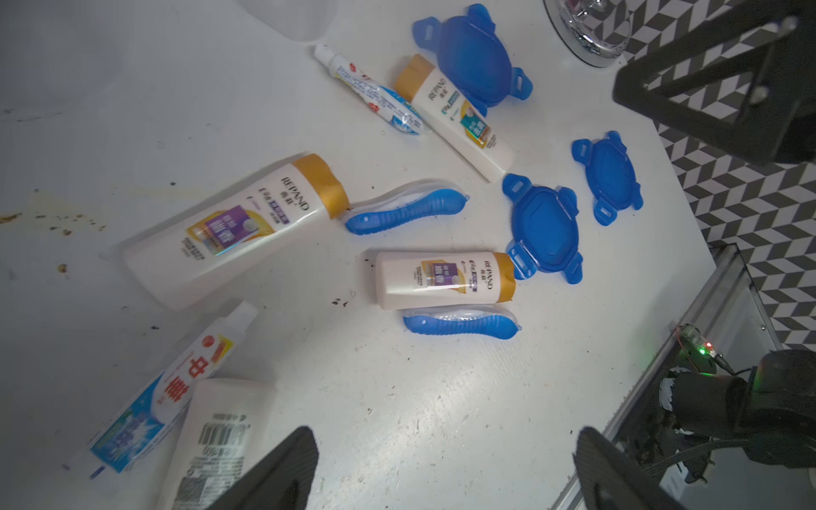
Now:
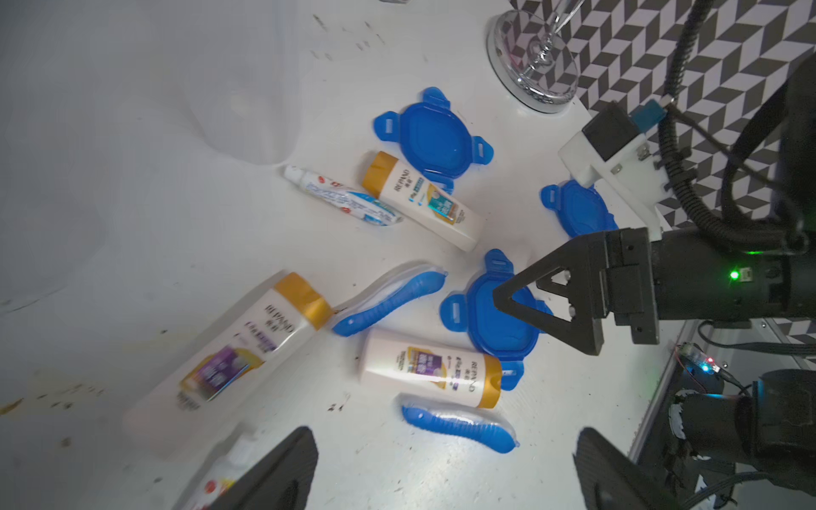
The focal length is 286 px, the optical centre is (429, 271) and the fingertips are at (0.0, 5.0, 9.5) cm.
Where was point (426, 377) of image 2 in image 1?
[443, 286]
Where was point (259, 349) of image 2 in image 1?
[271, 217]
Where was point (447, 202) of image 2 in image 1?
[480, 123]
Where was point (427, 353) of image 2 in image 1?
[441, 263]
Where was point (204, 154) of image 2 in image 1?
[233, 12]
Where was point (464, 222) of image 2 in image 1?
[495, 148]
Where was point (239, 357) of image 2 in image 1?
[250, 220]
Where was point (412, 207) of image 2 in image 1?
[443, 121]
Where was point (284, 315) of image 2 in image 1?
[300, 190]
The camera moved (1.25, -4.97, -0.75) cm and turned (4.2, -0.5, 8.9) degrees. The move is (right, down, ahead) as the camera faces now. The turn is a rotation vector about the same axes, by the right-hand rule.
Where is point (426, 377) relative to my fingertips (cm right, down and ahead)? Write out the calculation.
Same point in image 1: (443, 286)
Lens distortion: small, but non-square pixels can throw off triangulation
Depth ≈ 22.2 cm
Right of the camera ≈ -0.3 cm
Down from the camera ≈ 7.7 cm
From the fingertips = (right, down, depth) - fingertips = (-0.3, 7.7, 22.2) - (0.0, 5.0, 9.5) = (-0.3, 2.7, 12.7) cm
If I closed now, would that point be between the fingertips? no
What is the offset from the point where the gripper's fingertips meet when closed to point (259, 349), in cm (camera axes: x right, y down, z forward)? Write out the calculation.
Same point in image 1: (271, 217)
Lens distortion: small, but non-square pixels can throw off triangulation
Depth ≈ 18.4 cm
Right of the camera ≈ -11.1 cm
Down from the camera ≈ 4.7 cm
From the fingertips = (right, down, depth) - fingertips = (-11.1, 4.7, 18.4) - (0.0, 5.0, 9.5) = (-11.1, -0.3, 8.9) cm
If I closed now, would that point be between the fingertips? no
